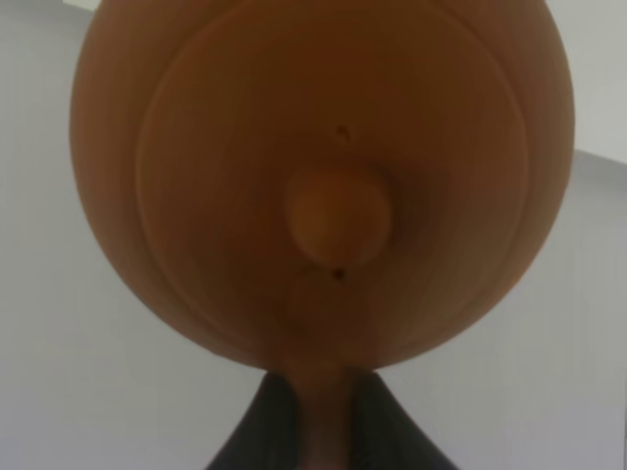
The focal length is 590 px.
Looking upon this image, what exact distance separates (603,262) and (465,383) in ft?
0.372

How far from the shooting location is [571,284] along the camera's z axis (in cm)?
36.9

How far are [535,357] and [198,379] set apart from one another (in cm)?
20.5

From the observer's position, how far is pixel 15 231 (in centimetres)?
30.2

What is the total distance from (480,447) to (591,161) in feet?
0.612

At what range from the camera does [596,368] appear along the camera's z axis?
0.377m

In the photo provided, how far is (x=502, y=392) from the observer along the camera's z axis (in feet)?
1.212

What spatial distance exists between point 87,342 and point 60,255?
48mm

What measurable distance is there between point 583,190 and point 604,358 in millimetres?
108

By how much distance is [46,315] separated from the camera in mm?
306

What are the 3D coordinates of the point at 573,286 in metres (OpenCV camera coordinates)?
(0.157, 0.029, 0.370)

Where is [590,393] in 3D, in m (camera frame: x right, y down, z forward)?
(0.171, 0.097, 0.379)

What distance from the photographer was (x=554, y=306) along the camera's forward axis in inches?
14.51

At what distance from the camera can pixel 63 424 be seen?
0.322 m

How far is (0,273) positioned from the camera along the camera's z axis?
30.4 centimetres

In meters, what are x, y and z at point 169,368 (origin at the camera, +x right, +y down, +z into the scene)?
(-0.083, 0.072, 0.333)

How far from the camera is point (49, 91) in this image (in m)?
0.295

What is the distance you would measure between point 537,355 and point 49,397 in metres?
0.283
